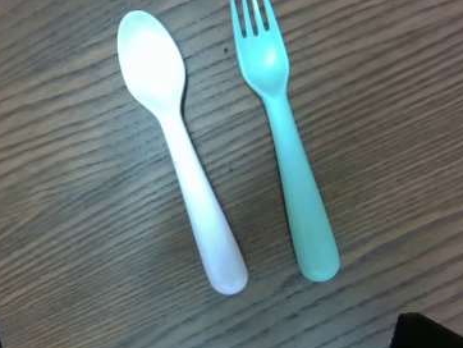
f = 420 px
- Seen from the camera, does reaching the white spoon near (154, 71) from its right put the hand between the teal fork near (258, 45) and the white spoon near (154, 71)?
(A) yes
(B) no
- (A) yes
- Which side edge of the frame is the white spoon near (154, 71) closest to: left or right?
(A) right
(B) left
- (B) left
